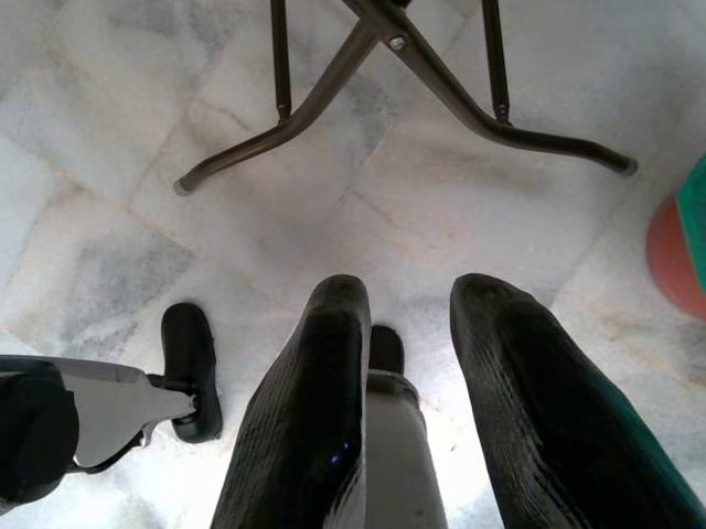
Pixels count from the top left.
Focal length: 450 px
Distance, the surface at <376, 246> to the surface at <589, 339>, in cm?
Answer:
It comes to 32.5cm.
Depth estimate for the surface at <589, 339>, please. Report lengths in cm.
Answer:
Depth: 62.0cm.
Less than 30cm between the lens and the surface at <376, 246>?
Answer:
No.
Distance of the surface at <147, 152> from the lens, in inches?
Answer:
I'd say 27.0in.
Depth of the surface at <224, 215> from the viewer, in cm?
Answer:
Looks like 66.6cm.
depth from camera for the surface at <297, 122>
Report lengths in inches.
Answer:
18.7in, roughly.
